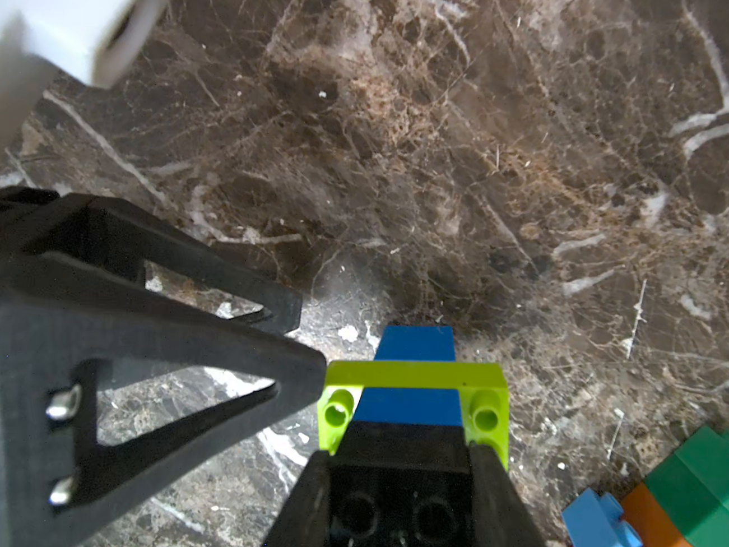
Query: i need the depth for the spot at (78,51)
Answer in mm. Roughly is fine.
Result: Depth: 88mm.
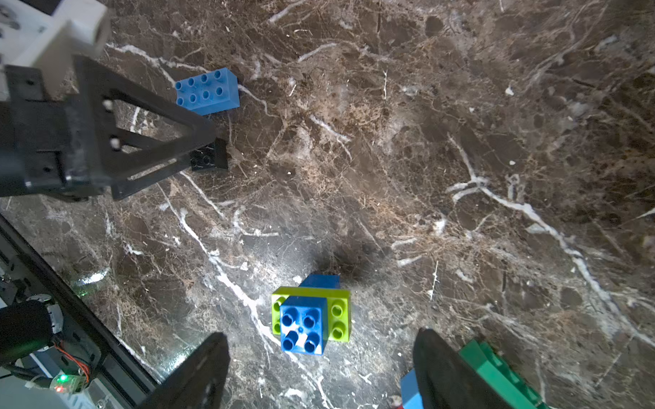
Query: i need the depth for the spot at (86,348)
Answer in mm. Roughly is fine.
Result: Depth: 308mm.
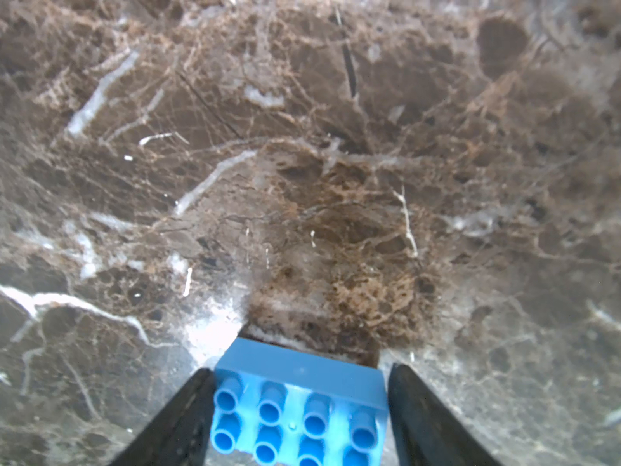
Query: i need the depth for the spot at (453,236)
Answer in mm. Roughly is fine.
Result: Depth: 100mm.
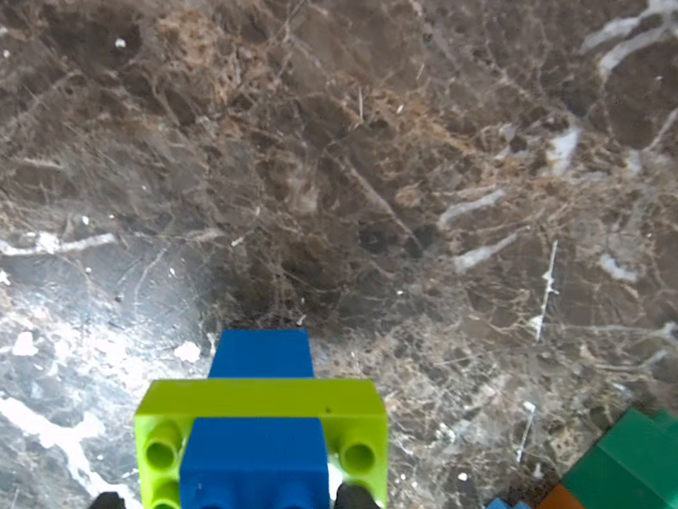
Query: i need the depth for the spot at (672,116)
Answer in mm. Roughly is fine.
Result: Depth: 182mm.
